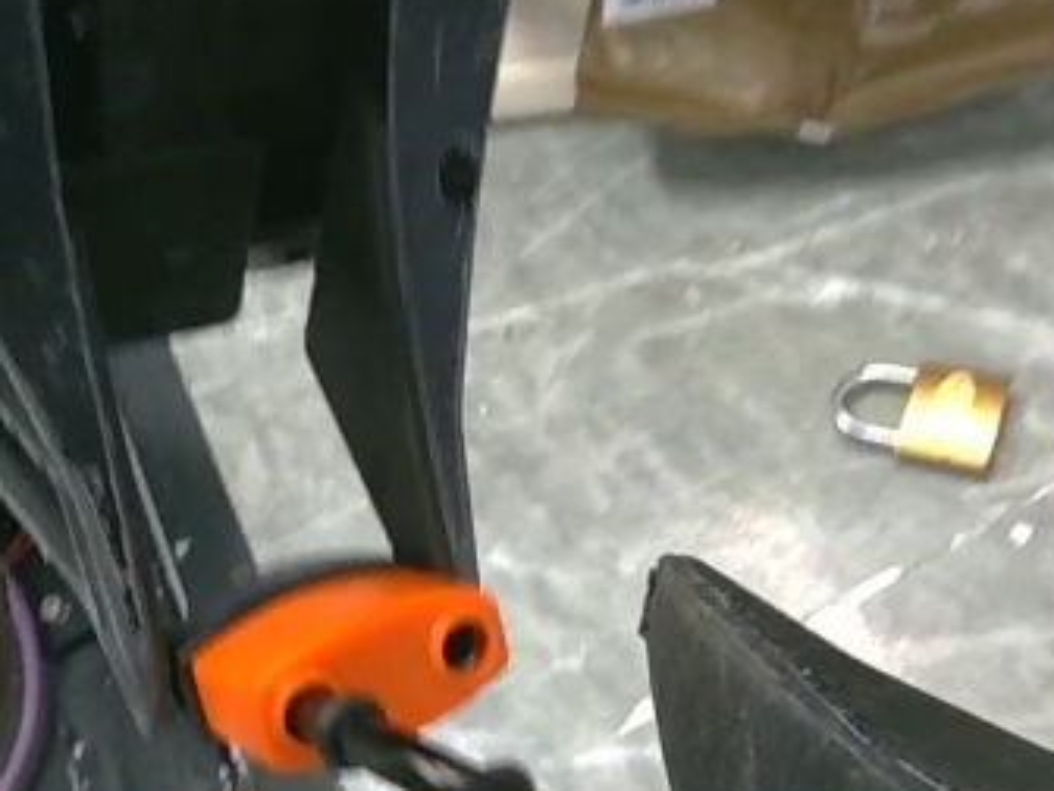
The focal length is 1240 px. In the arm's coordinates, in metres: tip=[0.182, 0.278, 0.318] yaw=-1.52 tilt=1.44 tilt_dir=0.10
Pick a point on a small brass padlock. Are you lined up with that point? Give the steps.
Small brass padlock: pixel (952, 425)
Spot straight below the gripper: (452, 698)
Gap right in the picture ≈ 0.103 m
Gap up in the picture ≈ 0.169 m
Picture right, in the arm's axes = (cos(yaw), sin(yaw)) = (cos(-1.52), sin(-1.52)) = (0.051, -0.999)
Picture up, in the arm's axes = (-sin(yaw), cos(yaw)) = (0.999, 0.051)
Move = gap right × picture right + gap up × picture up = 0.103 × (0.051, -0.999) + 0.169 × (0.999, 0.051) = (0.174, -0.094) m
Goal = tip + move = (0.182, 0.278) + (0.174, -0.094) = (0.356, 0.184) m
Length of the move = √(0.174² + (-0.094)²) = 0.198 m
Lined up (within 0.02 m)? 0.198 ≥ 0.02, so no
